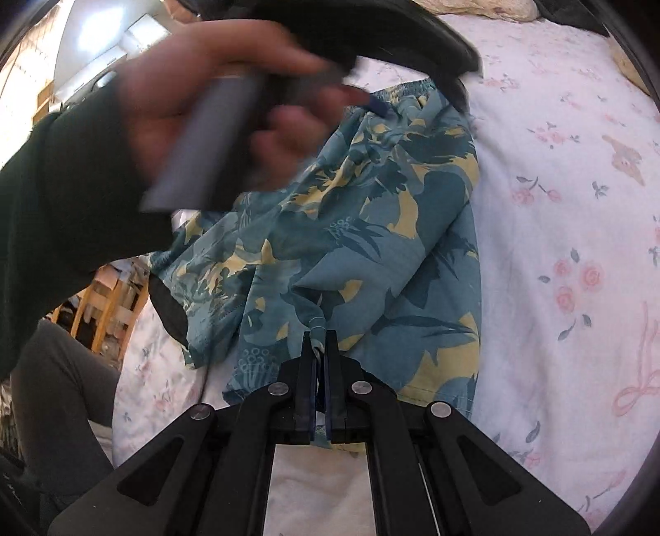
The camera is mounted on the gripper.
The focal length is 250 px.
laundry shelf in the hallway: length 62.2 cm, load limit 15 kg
Input: What is the distance between the shorts at [371, 231] and the spot at pixel [231, 118], measured point to point? Use cm. No need to be exact. Write numbers in words.
Output: Ten centimetres
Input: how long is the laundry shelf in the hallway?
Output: the laundry shelf is 62.2 cm long.
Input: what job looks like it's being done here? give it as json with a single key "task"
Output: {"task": "handling or folding a piece of clothing on a bed"}
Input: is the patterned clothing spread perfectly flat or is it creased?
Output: it's creased and bunched up in places rather than perfectly flat.
Input: The spot at pixel [396, 160] and the spot at pixel [213, 384]: which one is nearer to the camera?
Output: The spot at pixel [396, 160]
Input: the depth at the spot at pixel [231, 118]? Use cm. No need to be exact. Write numbers in words.
Output: Eight centimetres
Input: I'd like the distance from the camera to the shorts at [371, 231]. Use cm. No need to be exact. Write numbers in words.
Output: Fifteen centimetres
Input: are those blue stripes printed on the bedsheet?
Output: no, pink flowers and other small motifs
